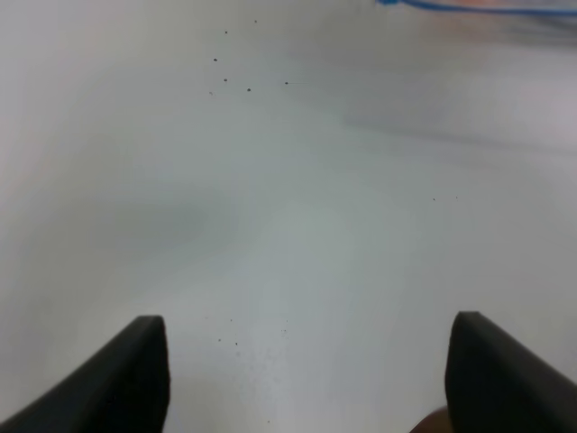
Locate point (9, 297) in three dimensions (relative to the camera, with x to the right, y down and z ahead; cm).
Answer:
(-18.5, 5.0, 36.0)

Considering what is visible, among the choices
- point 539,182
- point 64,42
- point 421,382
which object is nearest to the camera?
point 421,382

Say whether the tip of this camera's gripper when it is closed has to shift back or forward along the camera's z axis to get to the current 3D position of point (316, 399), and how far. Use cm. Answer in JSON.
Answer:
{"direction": "forward", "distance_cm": 19.4}

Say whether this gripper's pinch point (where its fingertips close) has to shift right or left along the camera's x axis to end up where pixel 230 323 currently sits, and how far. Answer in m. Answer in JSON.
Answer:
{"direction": "left", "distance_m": 0.043}

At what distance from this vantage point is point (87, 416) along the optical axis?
0.081m

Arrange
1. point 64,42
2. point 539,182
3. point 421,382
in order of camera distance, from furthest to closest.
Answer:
point 64,42
point 539,182
point 421,382

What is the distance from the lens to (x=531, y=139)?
0.443 metres

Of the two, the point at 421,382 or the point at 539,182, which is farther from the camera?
the point at 539,182

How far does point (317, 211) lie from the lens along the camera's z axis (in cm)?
40.1

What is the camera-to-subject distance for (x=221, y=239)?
38.6 centimetres

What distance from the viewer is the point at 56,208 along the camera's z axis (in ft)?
1.325

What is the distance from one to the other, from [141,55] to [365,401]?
371 millimetres

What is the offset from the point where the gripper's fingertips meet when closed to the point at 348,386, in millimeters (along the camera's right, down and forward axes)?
(29, 68, 198)

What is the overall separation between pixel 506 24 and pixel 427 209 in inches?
9.42

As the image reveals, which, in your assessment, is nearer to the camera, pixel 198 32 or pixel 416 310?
pixel 416 310

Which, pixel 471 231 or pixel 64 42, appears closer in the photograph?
pixel 471 231

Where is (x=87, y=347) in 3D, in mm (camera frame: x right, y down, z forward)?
(-126, 78, 338)

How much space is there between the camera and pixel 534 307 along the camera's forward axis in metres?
0.353

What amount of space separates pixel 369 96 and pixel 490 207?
0.479ft

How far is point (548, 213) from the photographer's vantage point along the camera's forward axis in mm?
398

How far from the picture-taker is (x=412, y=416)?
31.2cm

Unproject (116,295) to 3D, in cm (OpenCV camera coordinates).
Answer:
(-11.6, 4.9, 36.0)

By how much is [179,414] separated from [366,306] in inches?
5.15

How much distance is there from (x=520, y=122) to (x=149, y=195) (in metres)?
0.305

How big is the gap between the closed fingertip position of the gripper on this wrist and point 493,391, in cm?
4.0

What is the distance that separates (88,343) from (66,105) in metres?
0.227

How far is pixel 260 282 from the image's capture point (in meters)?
0.365
